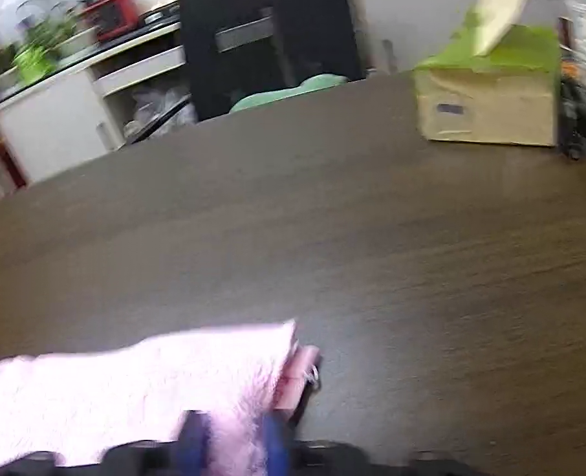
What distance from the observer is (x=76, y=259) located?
31.4 centimetres

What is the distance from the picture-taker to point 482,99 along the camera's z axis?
0.280 meters

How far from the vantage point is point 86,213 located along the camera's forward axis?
0.381 meters

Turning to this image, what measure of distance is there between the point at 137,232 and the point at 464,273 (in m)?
0.216

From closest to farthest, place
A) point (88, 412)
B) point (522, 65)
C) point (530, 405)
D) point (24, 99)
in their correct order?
point (530, 405)
point (88, 412)
point (522, 65)
point (24, 99)

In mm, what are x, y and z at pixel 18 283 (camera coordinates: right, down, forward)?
(-201, 28, 313)

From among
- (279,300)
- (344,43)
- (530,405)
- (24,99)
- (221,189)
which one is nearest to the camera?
(530,405)

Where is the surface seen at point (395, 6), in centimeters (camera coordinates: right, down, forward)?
(30.6, -67.2, 125.7)

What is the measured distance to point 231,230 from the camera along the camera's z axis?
0.285 m

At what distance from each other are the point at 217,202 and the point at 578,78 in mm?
319

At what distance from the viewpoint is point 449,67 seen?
28.2 cm

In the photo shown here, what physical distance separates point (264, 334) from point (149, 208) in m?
0.192

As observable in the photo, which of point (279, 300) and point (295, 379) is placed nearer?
point (295, 379)

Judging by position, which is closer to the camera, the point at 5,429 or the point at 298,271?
the point at 5,429

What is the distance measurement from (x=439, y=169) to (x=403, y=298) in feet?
0.375

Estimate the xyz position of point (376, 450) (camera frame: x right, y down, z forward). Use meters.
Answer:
(0.028, 0.067, 0.143)

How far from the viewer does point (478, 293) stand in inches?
7.50

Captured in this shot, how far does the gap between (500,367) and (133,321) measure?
0.576 feet

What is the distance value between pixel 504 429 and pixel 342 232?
138mm

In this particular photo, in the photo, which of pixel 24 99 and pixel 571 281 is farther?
pixel 24 99

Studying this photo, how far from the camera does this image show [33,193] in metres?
0.485

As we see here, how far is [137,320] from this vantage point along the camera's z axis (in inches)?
9.24

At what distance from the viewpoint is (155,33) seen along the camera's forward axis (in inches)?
51.32
